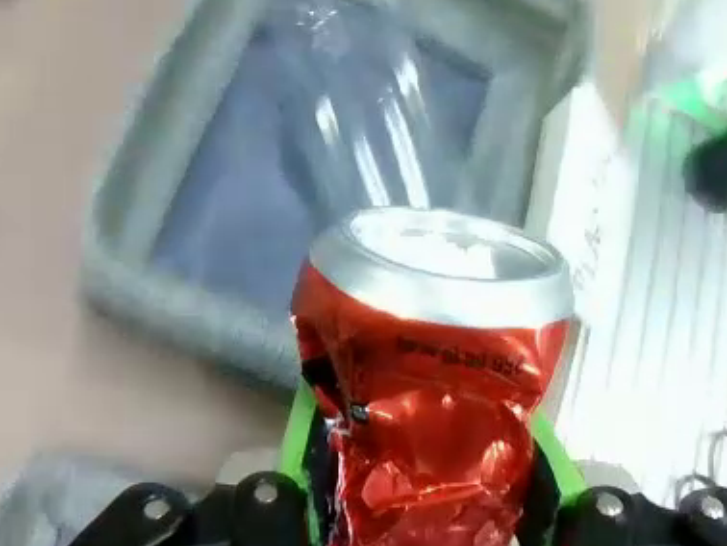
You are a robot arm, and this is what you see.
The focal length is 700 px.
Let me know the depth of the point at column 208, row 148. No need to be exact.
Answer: About 0.40 m
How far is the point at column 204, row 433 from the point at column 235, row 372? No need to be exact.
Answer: About 0.04 m
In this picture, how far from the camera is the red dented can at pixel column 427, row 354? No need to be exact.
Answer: About 0.12 m
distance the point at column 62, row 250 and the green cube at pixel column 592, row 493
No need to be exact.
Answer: Green cube not found
